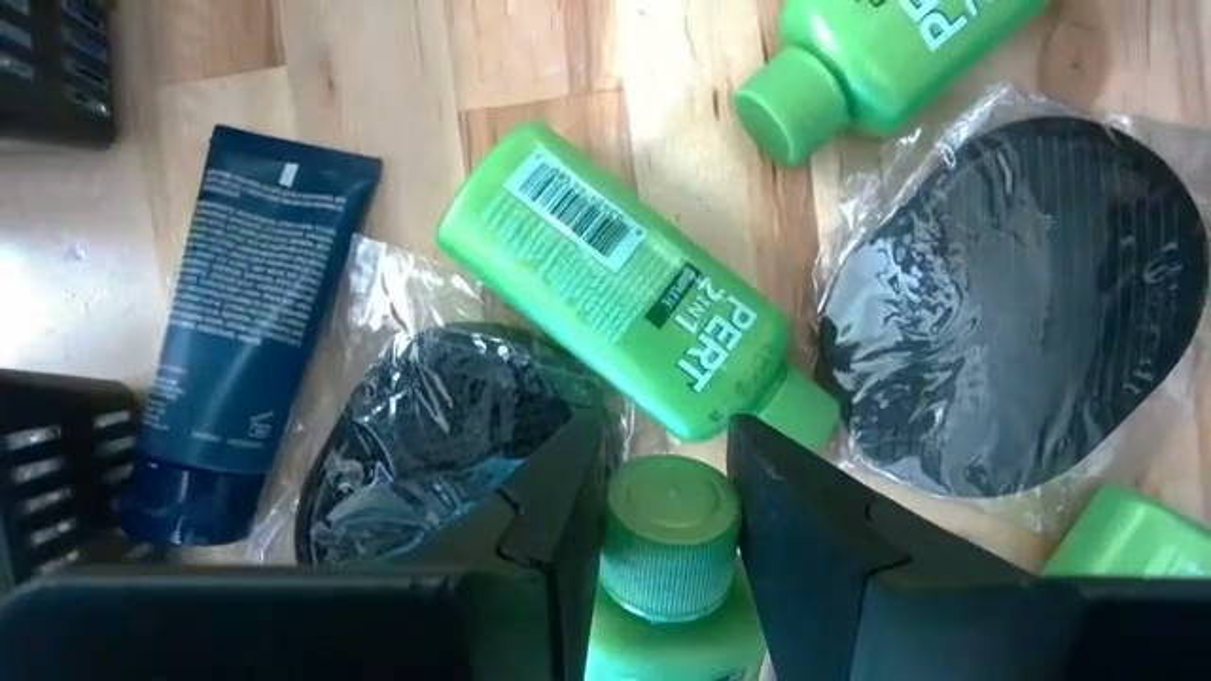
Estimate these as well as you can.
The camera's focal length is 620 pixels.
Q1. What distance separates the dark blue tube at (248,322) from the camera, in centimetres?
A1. It's about 15 cm away.

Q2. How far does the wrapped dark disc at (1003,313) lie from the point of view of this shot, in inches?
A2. The camera is 6 in from the wrapped dark disc at (1003,313).

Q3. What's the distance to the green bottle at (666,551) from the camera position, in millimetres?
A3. Roughly 86 mm from the viewpoint.

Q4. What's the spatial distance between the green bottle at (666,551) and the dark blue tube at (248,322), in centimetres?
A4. Best guess: 12 cm.

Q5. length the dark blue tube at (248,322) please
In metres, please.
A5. Around 0.10 m, longest side.

